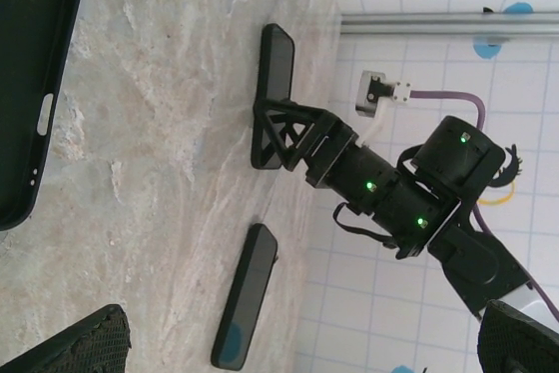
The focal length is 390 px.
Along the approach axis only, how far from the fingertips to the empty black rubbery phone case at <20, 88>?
94 millimeters.

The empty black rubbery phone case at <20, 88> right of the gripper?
No.

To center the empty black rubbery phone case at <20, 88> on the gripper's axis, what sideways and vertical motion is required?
119 millimeters left, then 36 millimeters up.

